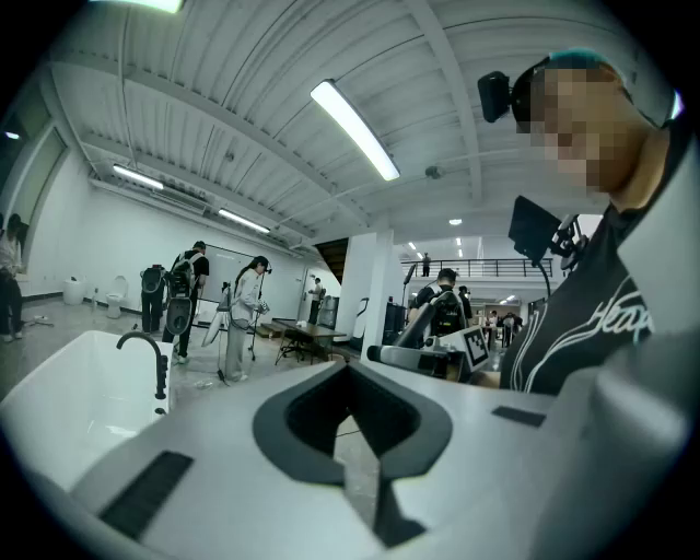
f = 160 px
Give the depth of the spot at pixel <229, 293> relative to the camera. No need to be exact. 156 centimetres or so.
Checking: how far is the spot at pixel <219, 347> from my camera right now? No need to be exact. It's roughly 223 centimetres from the lens.
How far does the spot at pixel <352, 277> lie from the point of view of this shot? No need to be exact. Roughly 335 centimetres.
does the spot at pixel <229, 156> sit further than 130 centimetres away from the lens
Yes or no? yes
